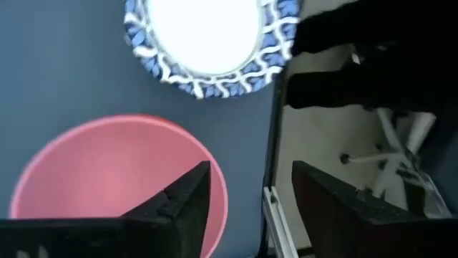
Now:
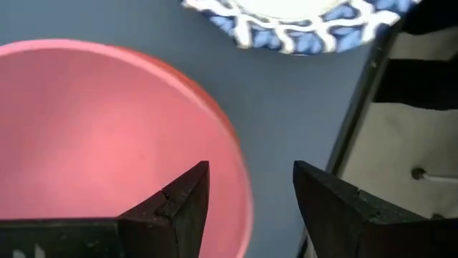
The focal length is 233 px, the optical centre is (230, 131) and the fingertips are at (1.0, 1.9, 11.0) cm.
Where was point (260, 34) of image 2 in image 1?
[208, 89]
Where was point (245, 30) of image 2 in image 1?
[199, 89]
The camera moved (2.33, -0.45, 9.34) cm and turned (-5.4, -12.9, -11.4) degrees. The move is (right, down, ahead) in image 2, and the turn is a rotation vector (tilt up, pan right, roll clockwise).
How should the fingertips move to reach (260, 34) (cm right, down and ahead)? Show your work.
Match in image 1: (208, 89)
Lens distortion: small
With the camera's turn undone = (208, 89) rotated by (5.4, 12.9, 11.4) degrees = (272, 67)
Disparity in y = 67 - 34 = 33 px
Pixels from centre = 67 - 131 = -64 px
Depth = (focal length * move down - pixels from centre * move ahead) / disparity = (233 * (-0.45) - (-64) * 9.34) / 33 = (-104.85 - (-597.76)) / 33 = 492.91 / 33 = 14.9 cm
Right of the camera = (x - centre x) * depth / focal length = (260 - 230) * 14.9 / 233 = 1.9 cm
Down from the camera = (y - centre y) * depth / focal length = (34 - 131) * 14.9 / 233 = -6.2 cm
From the fingertips = (right, down, depth) - fingertips = (1.9, -6.2, 14.9) - (1.0, 1.9, 11.0) = (0.9, -8.1, 3.9) cm
Between the fingers? no
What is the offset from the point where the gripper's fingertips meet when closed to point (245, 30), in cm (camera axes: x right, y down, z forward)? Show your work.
Match in image 1: (199, 89)
Lens distortion: small
With the camera's turn undone = (199, 89) rotated by (5.4, 12.9, 11.4) degrees = (263, 66)
Disparity in y = 66 - 30 = 36 px
Pixels from centre = 66 - 131 = -65 px
Depth = (focal length * move down - pixels from centre * move ahead) / disparity = (233 * (-0.45) - (-65) * 9.34) / 36 = (-104.85 - (-607.1)) / 36 = 502.25 / 36 = 14.0 cm
Right of the camera = (x - centre x) * depth / focal length = (245 - 230) * 14.0 / 233 = 0.9 cm
Down from the camera = (y - centre y) * depth / focal length = (30 - 131) * 14.0 / 233 = -6.1 cm
From the fingertips = (right, down, depth) - fingertips = (0.9, -6.1, 14.0) - (1.0, 1.9, 11.0) = (-0.1, -8.0, 3.0) cm
Between the fingers? no
